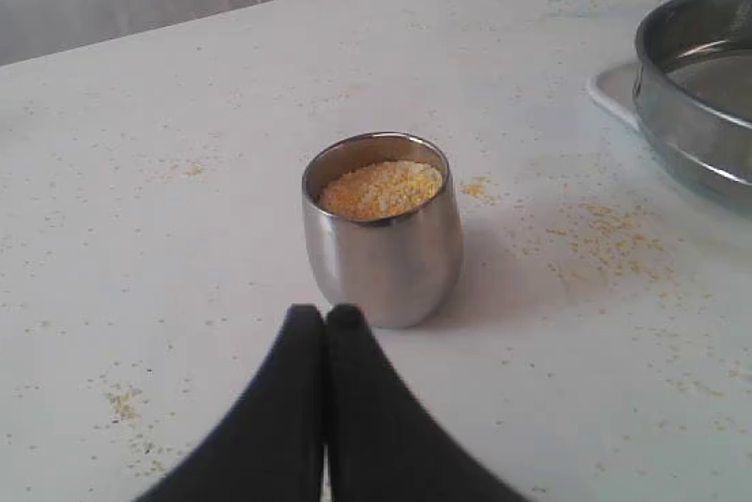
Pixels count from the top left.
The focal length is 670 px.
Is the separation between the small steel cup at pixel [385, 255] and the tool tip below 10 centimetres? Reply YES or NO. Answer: NO.
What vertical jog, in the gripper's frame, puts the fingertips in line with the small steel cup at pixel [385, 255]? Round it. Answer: Down: 6 centimetres.
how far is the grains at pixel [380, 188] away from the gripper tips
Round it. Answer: Approximately 19 centimetres.
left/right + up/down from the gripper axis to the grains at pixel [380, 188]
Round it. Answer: Right: 3 centimetres, then down: 4 centimetres.
